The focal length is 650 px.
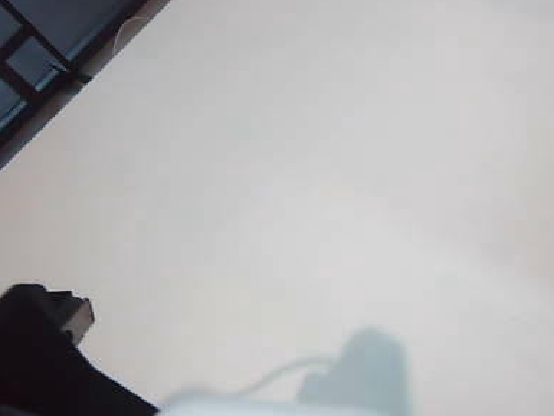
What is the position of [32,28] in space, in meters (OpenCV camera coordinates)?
(-0.889, -0.657, 2.571)

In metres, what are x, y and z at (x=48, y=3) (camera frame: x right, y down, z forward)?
(-0.869, -0.781, 2.687)

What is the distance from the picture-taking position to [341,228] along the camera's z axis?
1.333 feet

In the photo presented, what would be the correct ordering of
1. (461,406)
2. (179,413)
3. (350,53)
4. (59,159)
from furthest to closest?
(59,159), (350,53), (461,406), (179,413)

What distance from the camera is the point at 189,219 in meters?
0.496

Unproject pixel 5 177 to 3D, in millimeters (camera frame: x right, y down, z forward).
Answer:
(-271, -29, 699)

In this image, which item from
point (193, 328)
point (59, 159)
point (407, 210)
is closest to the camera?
point (407, 210)

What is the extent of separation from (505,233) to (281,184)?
0.174m

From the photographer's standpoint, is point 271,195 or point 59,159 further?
point 59,159

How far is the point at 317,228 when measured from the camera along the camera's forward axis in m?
0.418

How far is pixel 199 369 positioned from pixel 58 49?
259.7 cm

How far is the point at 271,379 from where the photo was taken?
36.5 centimetres

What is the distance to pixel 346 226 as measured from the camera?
405 millimetres

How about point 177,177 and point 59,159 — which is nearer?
point 177,177

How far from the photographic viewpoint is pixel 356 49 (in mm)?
515

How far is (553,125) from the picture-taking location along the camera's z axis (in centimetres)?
36.6

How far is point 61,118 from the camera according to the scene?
71.7cm

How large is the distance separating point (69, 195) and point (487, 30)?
15.04 inches

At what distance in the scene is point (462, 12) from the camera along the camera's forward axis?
0.475m

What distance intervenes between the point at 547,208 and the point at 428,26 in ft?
0.670

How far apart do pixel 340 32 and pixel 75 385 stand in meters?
0.446

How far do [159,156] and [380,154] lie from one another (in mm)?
220
